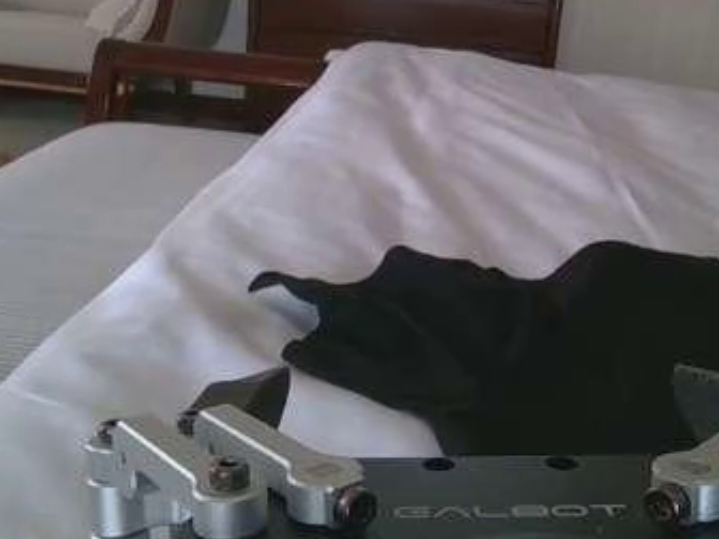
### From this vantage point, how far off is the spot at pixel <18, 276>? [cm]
95.6 cm

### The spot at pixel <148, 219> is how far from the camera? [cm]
114.8 cm

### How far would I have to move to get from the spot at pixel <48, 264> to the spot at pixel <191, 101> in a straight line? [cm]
266.7 cm

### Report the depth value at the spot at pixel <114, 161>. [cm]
138.6 cm

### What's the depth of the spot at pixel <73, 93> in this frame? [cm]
309.5 cm

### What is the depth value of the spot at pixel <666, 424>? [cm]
42.6 cm

